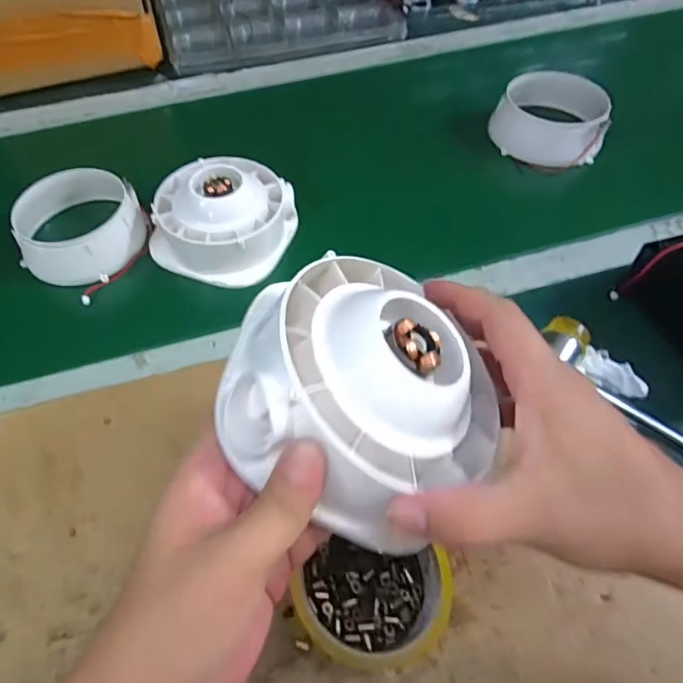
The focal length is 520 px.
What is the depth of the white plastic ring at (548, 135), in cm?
61.5
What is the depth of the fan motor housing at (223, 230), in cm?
53.4
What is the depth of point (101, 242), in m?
0.497
